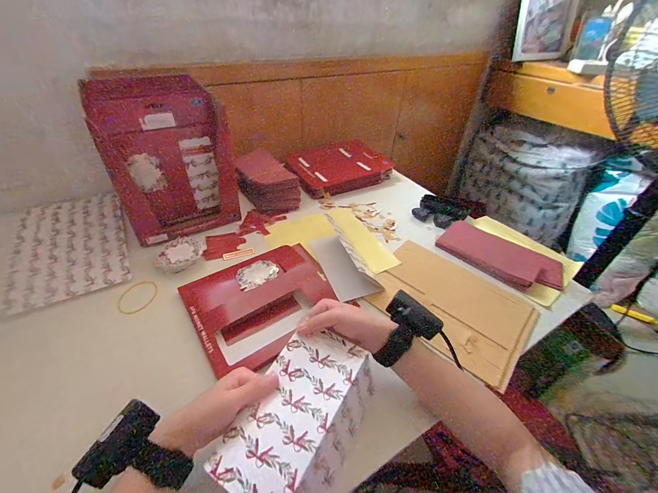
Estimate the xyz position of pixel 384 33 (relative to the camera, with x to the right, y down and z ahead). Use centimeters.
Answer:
(18.5, -71.1, 98.0)

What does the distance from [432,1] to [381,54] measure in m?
0.22

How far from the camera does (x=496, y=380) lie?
40.3 centimetres

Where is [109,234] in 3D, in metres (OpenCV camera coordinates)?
(-0.433, -0.023, 0.581)

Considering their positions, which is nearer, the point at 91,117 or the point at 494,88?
the point at 91,117

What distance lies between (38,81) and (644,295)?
1.92 metres

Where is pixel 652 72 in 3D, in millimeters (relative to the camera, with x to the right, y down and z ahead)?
(694, -372, 629)

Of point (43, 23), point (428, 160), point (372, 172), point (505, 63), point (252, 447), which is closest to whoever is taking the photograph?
point (252, 447)

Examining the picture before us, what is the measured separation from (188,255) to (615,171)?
152.0 cm

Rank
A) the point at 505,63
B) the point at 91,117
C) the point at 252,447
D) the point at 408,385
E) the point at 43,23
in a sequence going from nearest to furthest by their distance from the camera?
the point at 252,447 < the point at 408,385 < the point at 91,117 < the point at 43,23 < the point at 505,63

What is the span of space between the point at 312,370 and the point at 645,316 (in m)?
1.49

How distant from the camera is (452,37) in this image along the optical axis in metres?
1.10

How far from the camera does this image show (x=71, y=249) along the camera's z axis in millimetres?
547

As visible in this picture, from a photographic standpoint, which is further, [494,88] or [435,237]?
[494,88]

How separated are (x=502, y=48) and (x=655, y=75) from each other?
64.2cm

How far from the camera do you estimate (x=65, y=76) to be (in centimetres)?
58.3

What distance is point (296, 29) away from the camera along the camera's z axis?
772 millimetres

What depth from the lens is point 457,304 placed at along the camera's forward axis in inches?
19.47

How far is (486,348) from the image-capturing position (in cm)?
44.2

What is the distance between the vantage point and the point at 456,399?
35.2 centimetres

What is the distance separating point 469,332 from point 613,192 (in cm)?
112.8

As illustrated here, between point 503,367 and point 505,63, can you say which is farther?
point 505,63

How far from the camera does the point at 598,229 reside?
1124 millimetres
